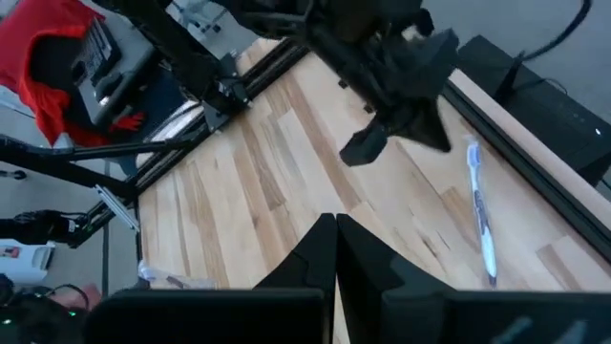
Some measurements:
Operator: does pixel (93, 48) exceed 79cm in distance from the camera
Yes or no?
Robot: Yes.
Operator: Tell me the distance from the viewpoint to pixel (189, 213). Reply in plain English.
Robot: It's roughly 70.4cm from the lens.
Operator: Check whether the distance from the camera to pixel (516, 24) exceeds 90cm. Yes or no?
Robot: Yes.
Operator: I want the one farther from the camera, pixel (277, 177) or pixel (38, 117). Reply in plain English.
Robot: Farther: pixel (38, 117)
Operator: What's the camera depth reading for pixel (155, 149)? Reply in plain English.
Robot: Approximately 74.0cm.
